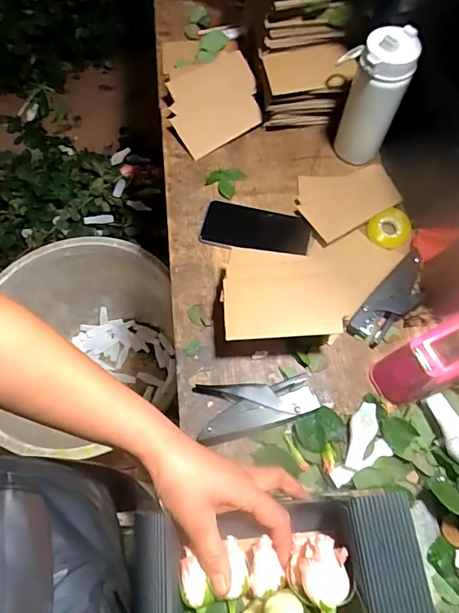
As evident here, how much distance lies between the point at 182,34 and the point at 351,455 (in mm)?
791

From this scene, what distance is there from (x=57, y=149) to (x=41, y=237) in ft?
1.717

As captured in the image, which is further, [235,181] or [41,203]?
[41,203]

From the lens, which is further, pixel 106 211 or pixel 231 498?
pixel 106 211

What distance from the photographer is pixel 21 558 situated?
0.660 ft

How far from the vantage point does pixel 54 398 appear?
357mm

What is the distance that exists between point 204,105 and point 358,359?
1.544 ft

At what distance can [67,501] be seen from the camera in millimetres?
386

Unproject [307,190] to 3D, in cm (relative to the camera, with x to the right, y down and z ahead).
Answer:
(12.0, -17.7, 68.0)

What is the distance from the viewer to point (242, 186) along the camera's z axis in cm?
68.8

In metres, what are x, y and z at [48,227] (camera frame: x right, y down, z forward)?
(-0.552, -0.240, 1.352)

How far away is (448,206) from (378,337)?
209 mm

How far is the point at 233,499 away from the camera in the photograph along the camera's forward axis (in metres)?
0.371

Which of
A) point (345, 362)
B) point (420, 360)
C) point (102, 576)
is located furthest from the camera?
point (345, 362)

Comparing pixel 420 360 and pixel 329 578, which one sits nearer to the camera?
pixel 329 578

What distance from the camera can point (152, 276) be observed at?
46.51 inches

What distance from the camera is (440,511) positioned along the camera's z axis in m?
0.501

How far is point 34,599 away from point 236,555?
0.702ft

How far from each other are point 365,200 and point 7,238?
1.141 metres

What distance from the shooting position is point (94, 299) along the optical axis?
4.508ft

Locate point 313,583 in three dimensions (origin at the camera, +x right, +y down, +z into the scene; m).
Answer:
(0.064, 0.212, 0.338)

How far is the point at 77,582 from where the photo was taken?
1.013 feet

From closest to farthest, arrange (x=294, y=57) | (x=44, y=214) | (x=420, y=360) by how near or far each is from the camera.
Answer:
(x=420, y=360) → (x=294, y=57) → (x=44, y=214)
